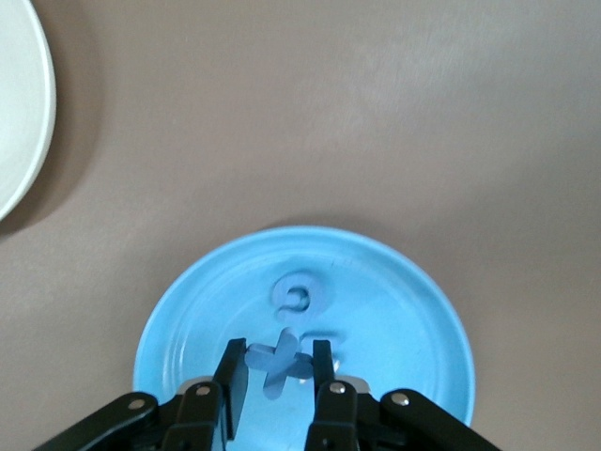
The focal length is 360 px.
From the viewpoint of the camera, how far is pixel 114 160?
0.724 ft

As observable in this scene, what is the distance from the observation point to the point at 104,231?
22.6 cm

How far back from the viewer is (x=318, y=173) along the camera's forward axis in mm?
221

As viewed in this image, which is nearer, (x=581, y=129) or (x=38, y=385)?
(x=581, y=129)

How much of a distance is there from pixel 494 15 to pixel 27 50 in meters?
0.264

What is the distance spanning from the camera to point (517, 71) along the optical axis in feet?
0.699

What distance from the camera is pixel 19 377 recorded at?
0.238 m

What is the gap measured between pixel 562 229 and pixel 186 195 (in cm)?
23.4

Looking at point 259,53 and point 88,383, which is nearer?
point 259,53

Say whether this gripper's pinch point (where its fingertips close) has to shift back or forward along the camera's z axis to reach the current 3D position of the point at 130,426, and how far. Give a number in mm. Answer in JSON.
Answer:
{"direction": "back", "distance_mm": 64}

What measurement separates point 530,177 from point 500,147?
0.026m

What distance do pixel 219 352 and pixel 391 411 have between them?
0.148m

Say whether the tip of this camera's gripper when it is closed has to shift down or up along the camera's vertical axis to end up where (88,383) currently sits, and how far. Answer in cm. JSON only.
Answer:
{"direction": "down", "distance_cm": 4.4}

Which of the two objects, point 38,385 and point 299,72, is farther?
point 38,385

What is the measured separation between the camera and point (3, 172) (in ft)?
0.680

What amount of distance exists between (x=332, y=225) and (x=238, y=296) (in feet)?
0.237

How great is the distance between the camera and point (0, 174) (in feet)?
0.682

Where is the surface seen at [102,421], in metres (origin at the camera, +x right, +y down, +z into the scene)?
(-0.055, 0.054, 0.100)

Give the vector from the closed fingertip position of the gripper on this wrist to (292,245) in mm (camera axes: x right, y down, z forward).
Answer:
(5, -49, 47)

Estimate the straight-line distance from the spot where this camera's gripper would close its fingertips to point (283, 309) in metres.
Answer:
0.059

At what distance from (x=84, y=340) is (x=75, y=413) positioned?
5.3cm

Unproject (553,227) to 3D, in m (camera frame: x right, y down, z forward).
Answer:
(0.156, 0.001, 0.224)

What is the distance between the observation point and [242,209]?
22.4 centimetres

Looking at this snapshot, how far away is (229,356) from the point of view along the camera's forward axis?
14.1 cm

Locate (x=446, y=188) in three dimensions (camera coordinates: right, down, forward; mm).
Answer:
(88, -24, 222)
